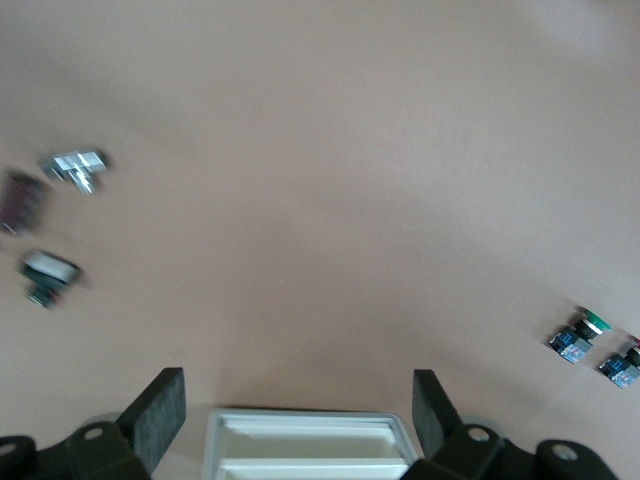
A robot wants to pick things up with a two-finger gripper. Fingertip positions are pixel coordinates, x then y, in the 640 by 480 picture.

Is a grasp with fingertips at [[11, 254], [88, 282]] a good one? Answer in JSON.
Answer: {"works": true}

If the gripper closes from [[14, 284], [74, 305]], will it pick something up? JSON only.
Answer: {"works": true}

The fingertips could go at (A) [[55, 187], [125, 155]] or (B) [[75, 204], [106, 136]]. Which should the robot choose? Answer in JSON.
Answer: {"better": "B", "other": "slips"}

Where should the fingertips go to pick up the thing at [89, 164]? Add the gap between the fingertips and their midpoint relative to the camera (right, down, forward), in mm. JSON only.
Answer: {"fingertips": [[64, 142], [101, 198]], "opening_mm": 65, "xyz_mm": [-257, -79, 413]}

